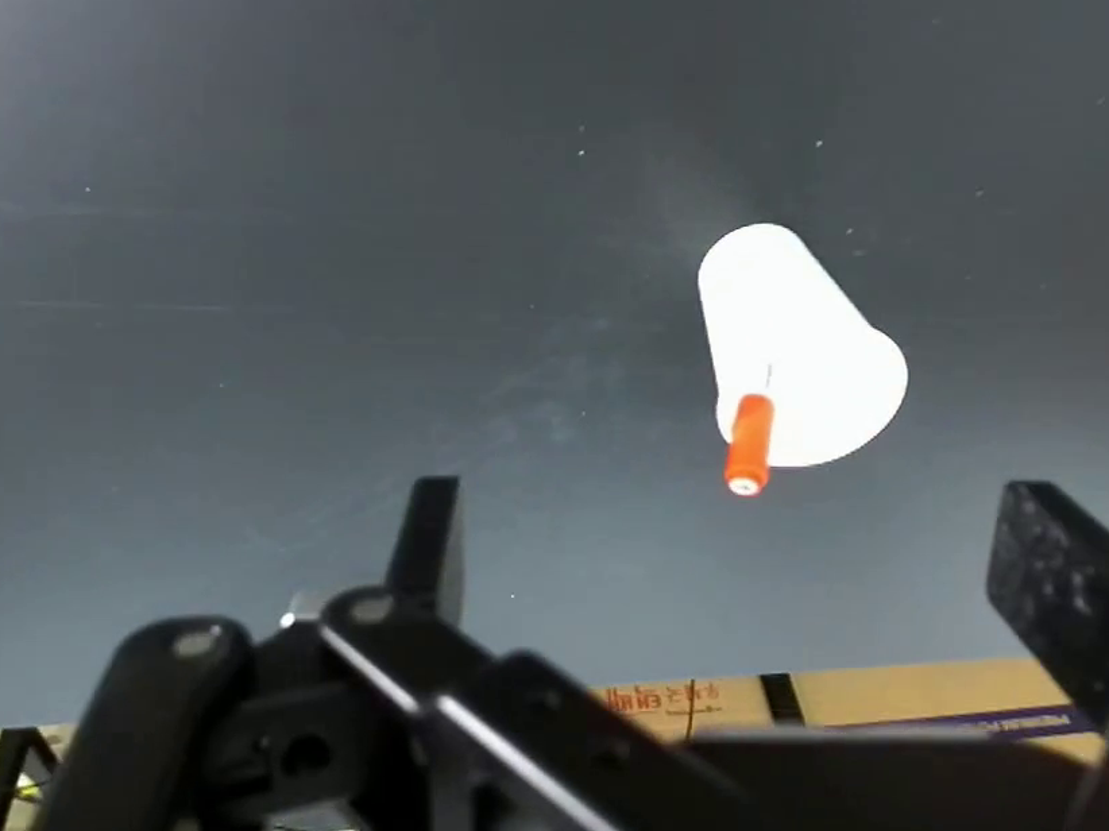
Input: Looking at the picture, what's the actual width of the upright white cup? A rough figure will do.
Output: 9 cm.
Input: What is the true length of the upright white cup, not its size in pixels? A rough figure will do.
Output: 13 cm.
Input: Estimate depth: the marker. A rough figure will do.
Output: 47 cm.
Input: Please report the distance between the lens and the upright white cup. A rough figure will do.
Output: 47 cm.
